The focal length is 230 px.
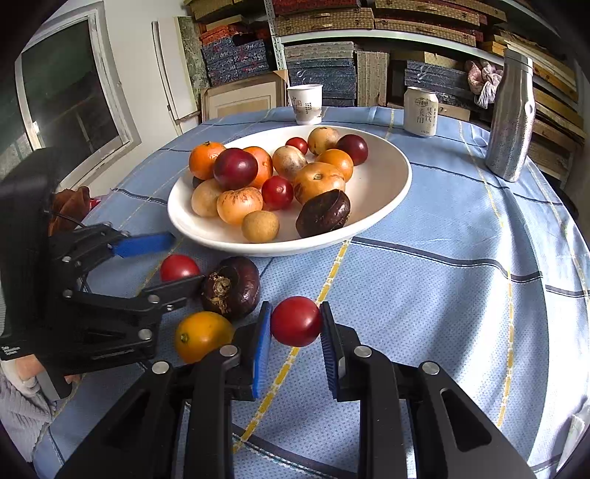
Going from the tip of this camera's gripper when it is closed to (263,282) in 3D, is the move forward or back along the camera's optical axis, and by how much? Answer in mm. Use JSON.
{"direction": "forward", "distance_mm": 38}

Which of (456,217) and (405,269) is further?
(456,217)

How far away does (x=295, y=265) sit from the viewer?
0.174 m

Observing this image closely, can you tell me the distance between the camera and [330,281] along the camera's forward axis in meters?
0.161

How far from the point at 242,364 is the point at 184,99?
1702 mm

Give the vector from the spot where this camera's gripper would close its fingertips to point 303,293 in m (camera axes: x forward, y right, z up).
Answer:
(0.027, 0.003, 0.007)

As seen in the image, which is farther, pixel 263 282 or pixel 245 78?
pixel 245 78

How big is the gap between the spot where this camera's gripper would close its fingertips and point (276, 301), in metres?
0.030

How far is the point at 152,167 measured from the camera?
39.2 cm

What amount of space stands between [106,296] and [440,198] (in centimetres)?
30.5

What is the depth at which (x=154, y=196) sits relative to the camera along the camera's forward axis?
0.998ft

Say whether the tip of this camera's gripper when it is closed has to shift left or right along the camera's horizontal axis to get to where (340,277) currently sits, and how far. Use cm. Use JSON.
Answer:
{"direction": "right", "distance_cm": 3.0}

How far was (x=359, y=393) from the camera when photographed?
0.211ft

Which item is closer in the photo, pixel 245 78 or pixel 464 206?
pixel 464 206

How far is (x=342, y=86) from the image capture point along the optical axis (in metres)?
1.001

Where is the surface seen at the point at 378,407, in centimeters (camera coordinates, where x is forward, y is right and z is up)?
(4.9, 2.3, -4.3)

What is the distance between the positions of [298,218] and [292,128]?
215 millimetres

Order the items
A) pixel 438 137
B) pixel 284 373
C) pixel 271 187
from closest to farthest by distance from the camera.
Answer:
pixel 284 373, pixel 271 187, pixel 438 137

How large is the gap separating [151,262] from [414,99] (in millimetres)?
454

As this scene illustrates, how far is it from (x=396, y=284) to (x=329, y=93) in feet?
4.269

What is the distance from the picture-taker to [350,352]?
77 mm

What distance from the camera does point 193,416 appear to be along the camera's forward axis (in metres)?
0.044

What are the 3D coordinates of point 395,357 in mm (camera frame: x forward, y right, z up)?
(116, 59, -63)

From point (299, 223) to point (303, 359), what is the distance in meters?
0.092

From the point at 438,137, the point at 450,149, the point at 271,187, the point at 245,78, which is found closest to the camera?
the point at 271,187

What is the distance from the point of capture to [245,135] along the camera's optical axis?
0.428 meters

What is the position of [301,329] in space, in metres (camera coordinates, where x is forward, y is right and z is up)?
(0.107, 0.002, -0.038)
